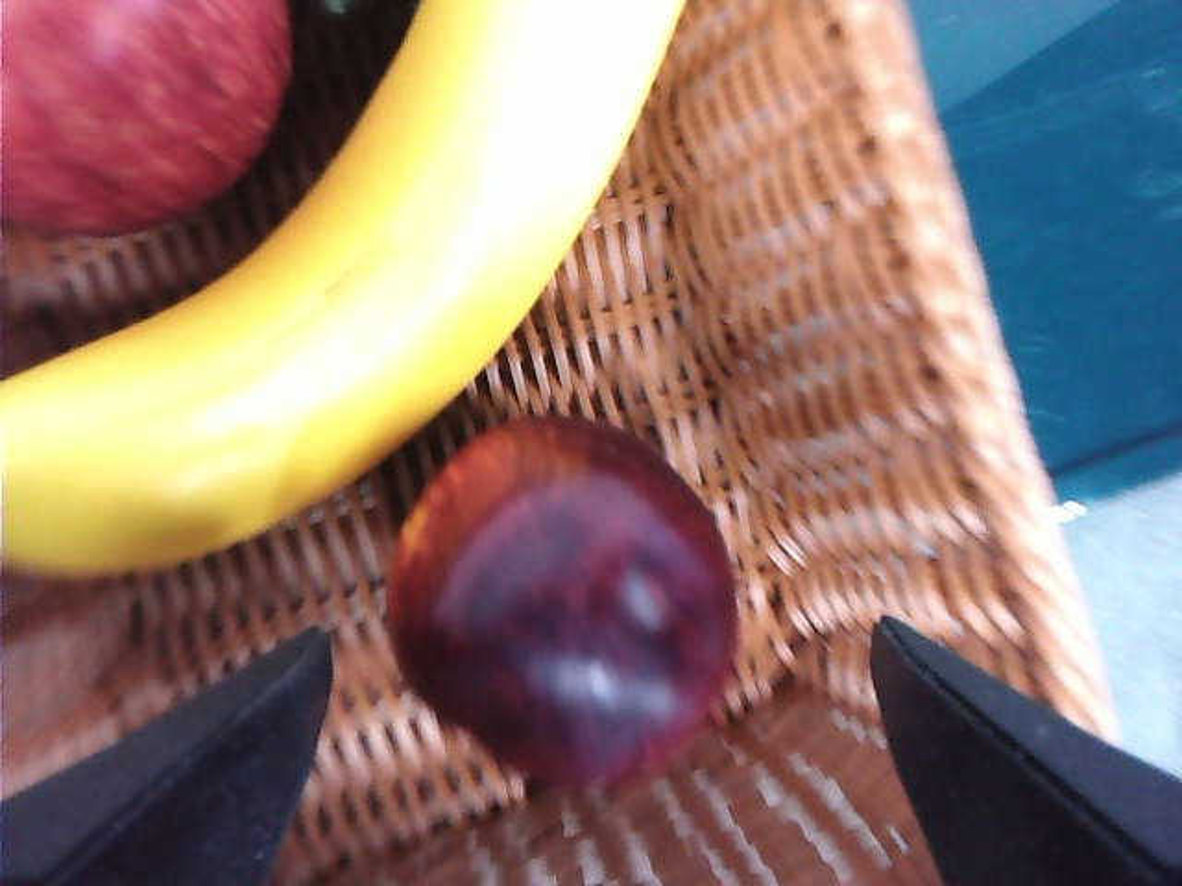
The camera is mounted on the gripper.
Which side edge of the image, left or right, would the red apple reach if pushed sideways along the longest route out? right
To crop this photo so the red apple stays in but the plum is cut off, which side should I trim from, left or right? right
Which way in the image would the plum need to slide to cover the yellow banana, right or left? left
